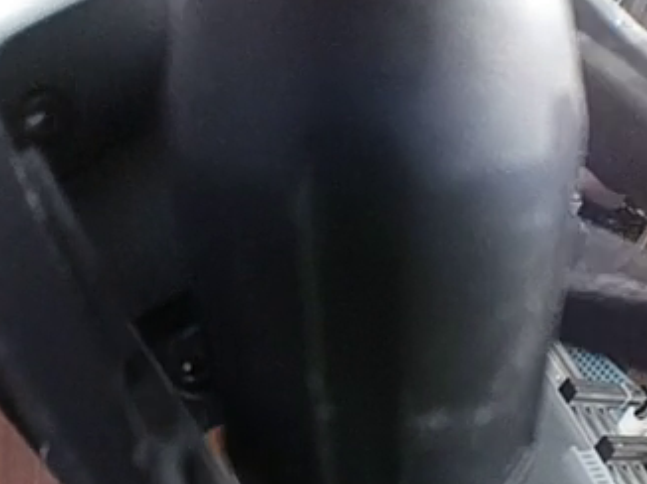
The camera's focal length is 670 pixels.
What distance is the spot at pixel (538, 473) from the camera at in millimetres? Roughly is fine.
725
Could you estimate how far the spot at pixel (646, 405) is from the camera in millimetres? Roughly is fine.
932
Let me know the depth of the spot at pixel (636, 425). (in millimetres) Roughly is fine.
877
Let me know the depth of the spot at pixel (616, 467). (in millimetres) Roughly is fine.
789
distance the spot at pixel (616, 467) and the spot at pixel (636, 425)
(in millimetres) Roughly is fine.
117
